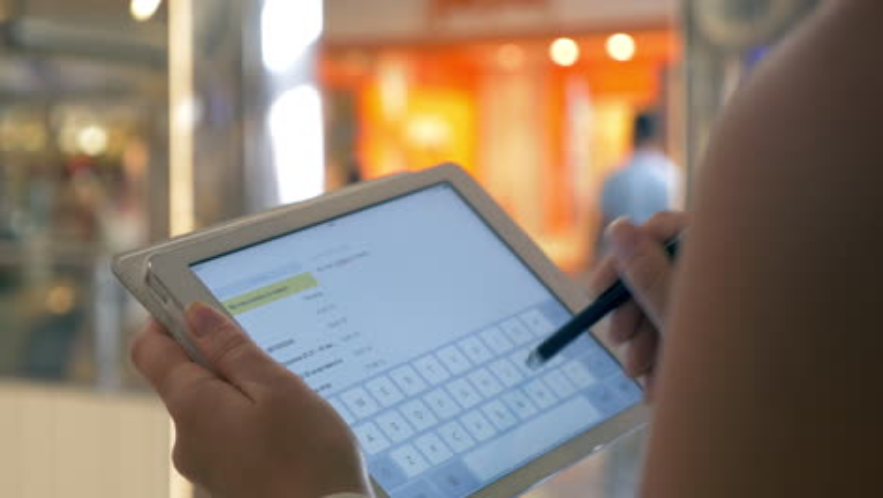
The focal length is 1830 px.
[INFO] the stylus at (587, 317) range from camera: 88 cm
